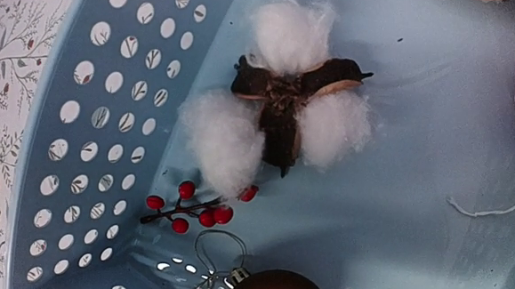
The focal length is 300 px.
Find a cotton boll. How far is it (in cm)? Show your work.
Location: (220, 122)
Opposite edges: (194, 154), (260, 131)
Size in pixels = √((260 - 194)² + (154 - 131)²) = 70 px
True size ≈ 2.9 cm
Distance from the camera = focal length · true size / size in pixels = 300 · 2.9 / 70 = 12.4 cm
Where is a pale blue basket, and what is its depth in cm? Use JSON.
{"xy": [158, 19], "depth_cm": 11.3}
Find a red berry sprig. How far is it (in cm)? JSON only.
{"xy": [215, 212], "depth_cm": 14.5}
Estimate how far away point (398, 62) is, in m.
0.125
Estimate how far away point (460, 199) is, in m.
0.116
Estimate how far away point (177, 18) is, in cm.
12.2
